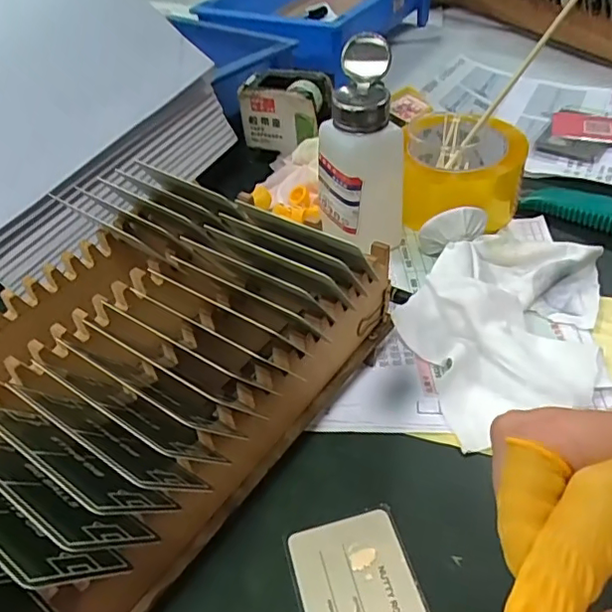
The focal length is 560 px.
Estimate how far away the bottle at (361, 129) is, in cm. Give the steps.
Edges: (362, 33), (362, 251)
Real size ≈ 15.9 cm
Size in the image = 251 - 33 = 218 px
Distance from the camera = focal length × real size / size in the image = 560 × 15.9 / 218 = 40.8 cm
